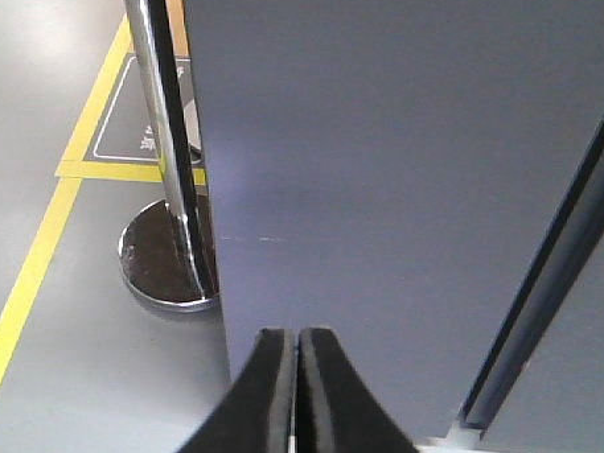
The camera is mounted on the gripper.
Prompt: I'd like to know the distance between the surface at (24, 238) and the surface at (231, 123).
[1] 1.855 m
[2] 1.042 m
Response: 2

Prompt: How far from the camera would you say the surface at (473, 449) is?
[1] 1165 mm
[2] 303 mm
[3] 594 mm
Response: 1

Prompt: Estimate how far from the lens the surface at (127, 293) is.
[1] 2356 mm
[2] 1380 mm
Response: 2

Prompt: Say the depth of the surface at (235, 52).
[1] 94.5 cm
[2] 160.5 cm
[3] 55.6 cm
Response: 3

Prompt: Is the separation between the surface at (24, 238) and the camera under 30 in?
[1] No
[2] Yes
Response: 1

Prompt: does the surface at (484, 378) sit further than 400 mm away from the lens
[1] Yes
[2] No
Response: 1

